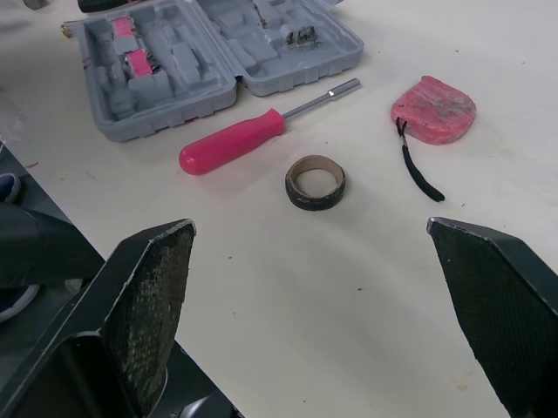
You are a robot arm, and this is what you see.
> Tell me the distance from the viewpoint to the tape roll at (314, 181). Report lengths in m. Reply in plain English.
The tape roll at (314, 181) sits about 0.263 meters away.
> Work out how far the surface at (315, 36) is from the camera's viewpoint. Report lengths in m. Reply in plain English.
That's 0.370 meters.
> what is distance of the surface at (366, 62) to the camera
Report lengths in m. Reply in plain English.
0.354 meters or so.
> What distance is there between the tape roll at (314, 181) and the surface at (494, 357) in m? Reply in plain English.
I get 0.200 meters.
